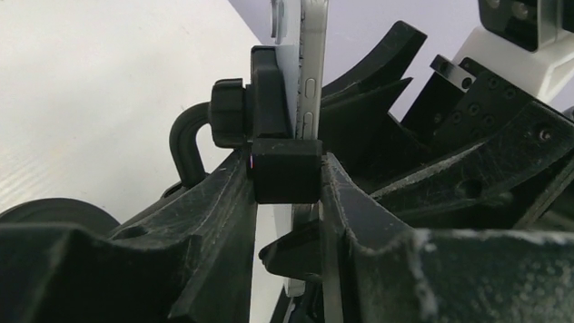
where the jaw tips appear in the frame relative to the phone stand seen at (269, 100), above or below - Below.
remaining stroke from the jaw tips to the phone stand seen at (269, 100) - 0.019 meters.
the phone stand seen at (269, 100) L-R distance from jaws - Left by 0.008 meters.
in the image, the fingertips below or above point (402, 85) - Below.
